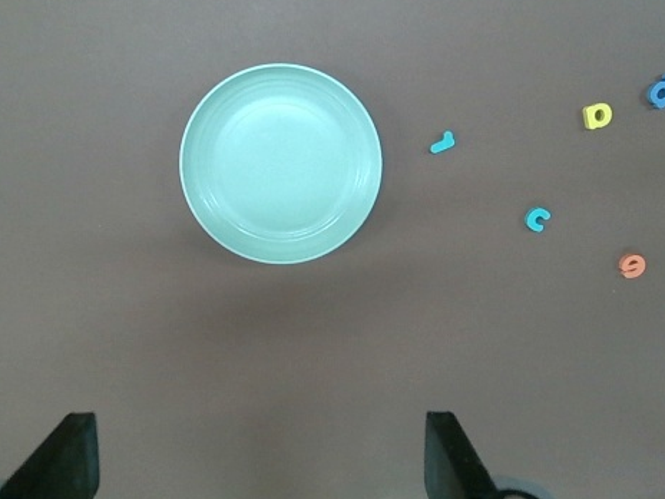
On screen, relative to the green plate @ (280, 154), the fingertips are lower.
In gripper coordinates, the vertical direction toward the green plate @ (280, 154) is up.
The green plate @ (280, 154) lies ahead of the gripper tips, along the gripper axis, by 40.4 centimetres.
